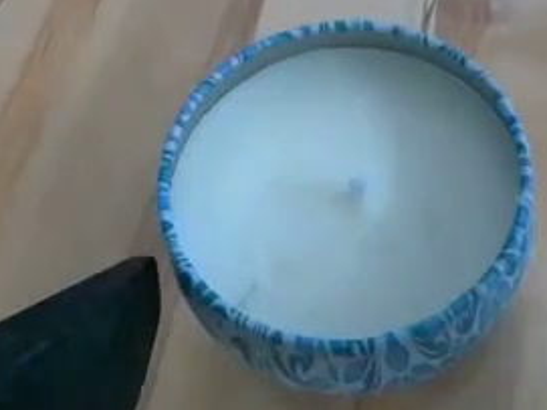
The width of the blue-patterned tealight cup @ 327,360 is 0.06 m.
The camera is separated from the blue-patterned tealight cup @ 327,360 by 0.09 m.
